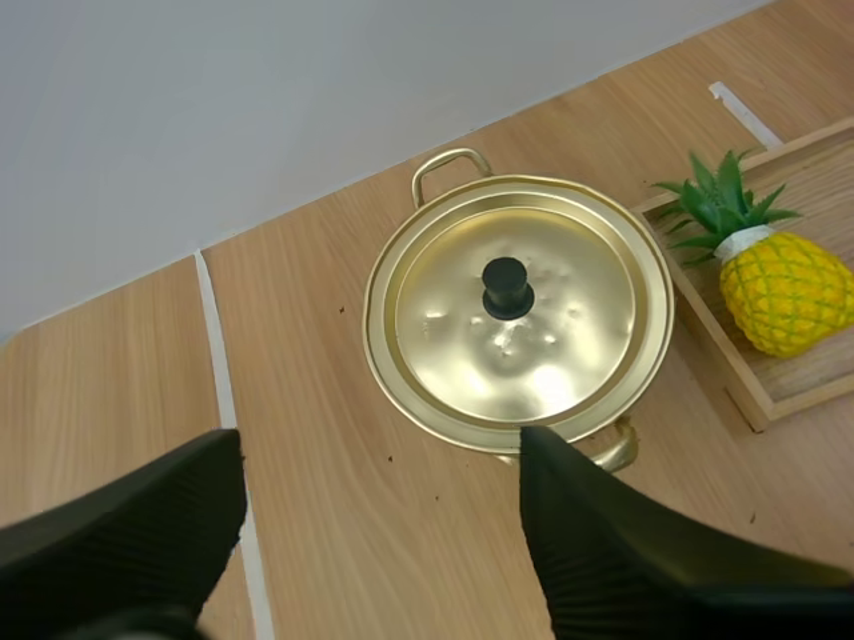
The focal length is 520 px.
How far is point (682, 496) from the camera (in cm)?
29.4
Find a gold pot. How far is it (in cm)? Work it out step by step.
Location: (515, 314)
Endpoints: (372, 269), (662, 356)
Apparent span = √((662 − 372)² + (356 − 269)²) = 303 px
Physical span ≈ 16.9 cm
Distance = focal length × physical span ÷ apparent span = 520 × 16.9 ÷ 303 = 29.0 cm
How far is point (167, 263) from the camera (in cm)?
45.8
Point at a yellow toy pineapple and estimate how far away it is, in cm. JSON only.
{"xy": [774, 274], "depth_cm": 27.3}
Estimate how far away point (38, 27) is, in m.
0.277
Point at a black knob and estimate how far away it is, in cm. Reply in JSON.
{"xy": [507, 287], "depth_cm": 26.2}
